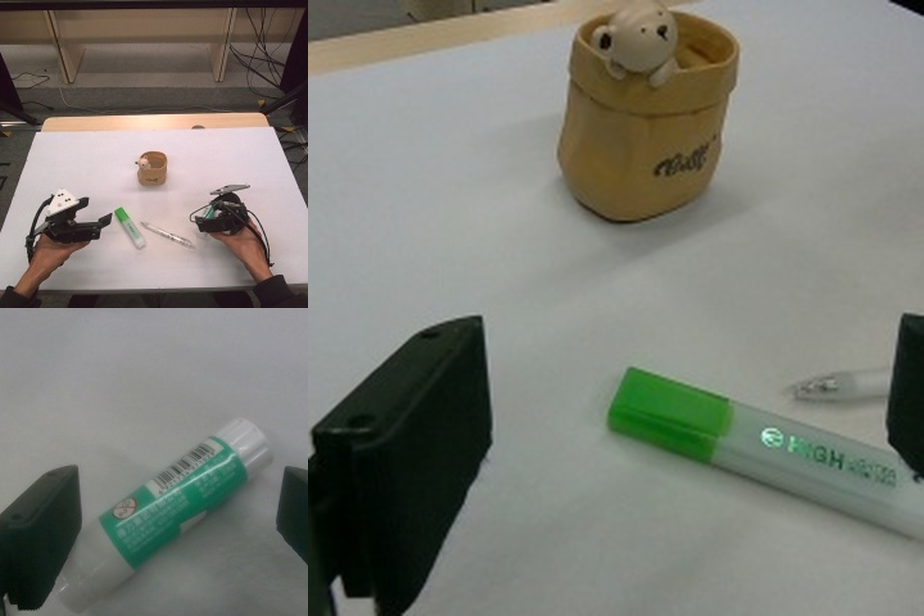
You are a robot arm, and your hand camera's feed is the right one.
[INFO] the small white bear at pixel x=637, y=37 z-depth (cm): 21.0
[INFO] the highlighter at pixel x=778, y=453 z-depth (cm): 18.6
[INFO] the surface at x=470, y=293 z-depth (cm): 24.3
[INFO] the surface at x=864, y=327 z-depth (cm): 24.6
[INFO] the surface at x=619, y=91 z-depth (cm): 23.4
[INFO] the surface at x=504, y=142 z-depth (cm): 32.5
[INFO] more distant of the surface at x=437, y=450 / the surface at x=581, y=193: surface at x=581, y=193
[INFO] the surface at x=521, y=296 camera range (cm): 24.5
